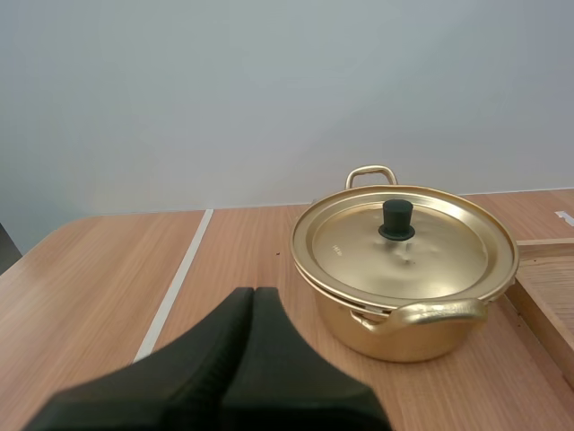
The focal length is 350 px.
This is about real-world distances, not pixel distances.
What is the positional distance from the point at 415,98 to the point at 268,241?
244 millimetres

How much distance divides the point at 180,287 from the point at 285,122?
0.753 ft

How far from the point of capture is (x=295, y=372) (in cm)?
6.4

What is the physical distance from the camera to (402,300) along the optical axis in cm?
21.5

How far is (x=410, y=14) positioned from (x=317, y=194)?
0.237 metres

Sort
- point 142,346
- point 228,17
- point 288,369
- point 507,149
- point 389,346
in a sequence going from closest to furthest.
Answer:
point 288,369 < point 389,346 < point 142,346 < point 228,17 < point 507,149

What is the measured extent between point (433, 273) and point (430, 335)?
4.1 centimetres

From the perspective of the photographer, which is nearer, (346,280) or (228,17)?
(346,280)

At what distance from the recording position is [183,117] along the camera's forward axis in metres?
0.433

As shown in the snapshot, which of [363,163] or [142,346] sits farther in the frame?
[363,163]

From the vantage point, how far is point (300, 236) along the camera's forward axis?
294 millimetres

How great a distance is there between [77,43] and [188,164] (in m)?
0.181

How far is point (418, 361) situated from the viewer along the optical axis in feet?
0.832

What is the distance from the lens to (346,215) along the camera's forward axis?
0.319 meters

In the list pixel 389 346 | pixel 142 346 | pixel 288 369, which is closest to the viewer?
pixel 288 369

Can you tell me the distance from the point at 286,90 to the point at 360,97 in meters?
0.088

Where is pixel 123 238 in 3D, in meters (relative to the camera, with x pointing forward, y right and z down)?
(0.452, -0.221, 0.031)

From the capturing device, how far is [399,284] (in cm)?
23.2

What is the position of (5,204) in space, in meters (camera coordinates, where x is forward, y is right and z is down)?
(0.512, -0.427, -0.015)

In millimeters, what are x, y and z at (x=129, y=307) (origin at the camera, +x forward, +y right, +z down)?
(336, -159, 90)

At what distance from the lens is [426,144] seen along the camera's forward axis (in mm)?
443

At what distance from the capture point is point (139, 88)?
41.5cm

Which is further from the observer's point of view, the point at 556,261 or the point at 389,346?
the point at 556,261
